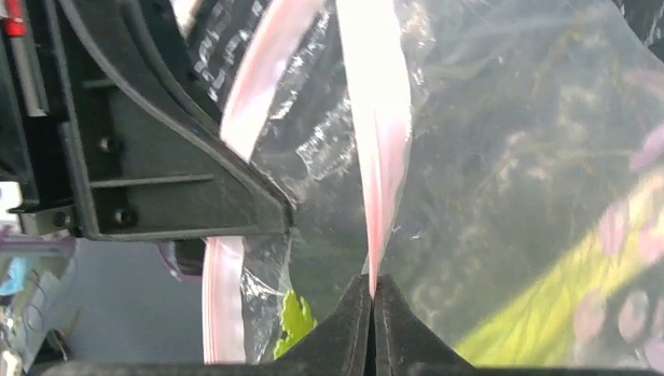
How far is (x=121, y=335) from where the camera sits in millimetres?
743

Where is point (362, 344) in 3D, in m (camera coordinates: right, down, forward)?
(0.006, 0.030, 0.088)

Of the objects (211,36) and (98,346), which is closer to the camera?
(211,36)

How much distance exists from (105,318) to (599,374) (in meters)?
0.856

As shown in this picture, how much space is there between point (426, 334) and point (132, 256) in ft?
2.433

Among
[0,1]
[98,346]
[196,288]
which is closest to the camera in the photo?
[0,1]

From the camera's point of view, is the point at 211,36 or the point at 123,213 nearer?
the point at 123,213

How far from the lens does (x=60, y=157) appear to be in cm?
19.9

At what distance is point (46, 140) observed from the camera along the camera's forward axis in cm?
19.5

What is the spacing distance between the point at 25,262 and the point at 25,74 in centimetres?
78.0

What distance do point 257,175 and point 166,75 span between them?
0.059 meters

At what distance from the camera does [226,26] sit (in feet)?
2.282

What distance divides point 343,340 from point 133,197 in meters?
0.143

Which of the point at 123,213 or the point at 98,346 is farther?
the point at 98,346

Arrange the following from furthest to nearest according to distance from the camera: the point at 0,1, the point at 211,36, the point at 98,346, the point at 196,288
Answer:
the point at 98,346 > the point at 211,36 > the point at 196,288 > the point at 0,1

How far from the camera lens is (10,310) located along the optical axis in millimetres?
929

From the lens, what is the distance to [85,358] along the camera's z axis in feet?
2.582

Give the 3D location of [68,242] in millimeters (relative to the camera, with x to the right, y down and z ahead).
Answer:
(-454, 97, 848)

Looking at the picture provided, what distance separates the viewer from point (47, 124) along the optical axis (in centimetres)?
19.5

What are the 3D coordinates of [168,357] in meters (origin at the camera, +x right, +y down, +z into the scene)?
(-0.233, 0.243, 0.678)

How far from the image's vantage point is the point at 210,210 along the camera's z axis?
0.189 metres

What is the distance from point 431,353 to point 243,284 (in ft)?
0.459

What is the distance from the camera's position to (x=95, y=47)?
18.3cm
